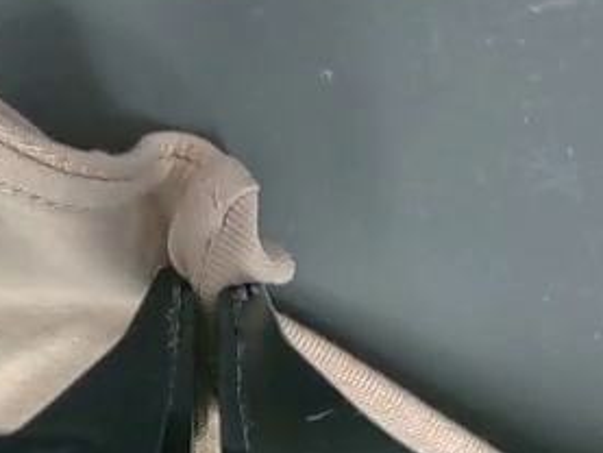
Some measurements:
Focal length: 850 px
A string stretched from the spot at pixel column 166, row 75 to the spot at pixel column 168, row 133 would measure one centimetre.
The distance between the lens and the spot at pixel column 238, row 364 is ten centimetres.
The spot at pixel column 325, row 203 sits fifteen centimetres from the camera.
The distance between the lens and the spot at pixel column 166, row 75 is thirteen centimetres.
Weighing the spot at pixel column 168, row 133 against the spot at pixel column 262, row 451 for camera distance, the nearer is the spot at pixel column 262, row 451.
Along the camera's viewing axis, the spot at pixel column 429, row 234 is sixteen centimetres out.
As the crow flies, the spot at pixel column 325, row 203 to the spot at pixel column 238, row 364 is five centimetres.
The 3D distance between the spot at pixel column 262, row 451 and the spot at pixel column 456, row 153 comes to eight centimetres.
